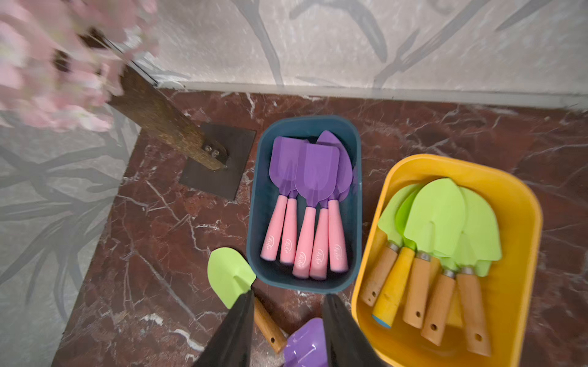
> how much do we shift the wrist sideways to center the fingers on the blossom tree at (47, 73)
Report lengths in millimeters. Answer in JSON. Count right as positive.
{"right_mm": -171}
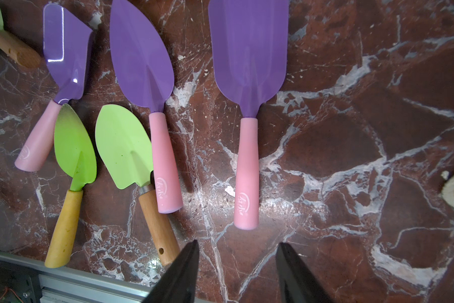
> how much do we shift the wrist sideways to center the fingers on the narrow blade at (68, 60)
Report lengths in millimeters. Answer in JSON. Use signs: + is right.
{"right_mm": -211}
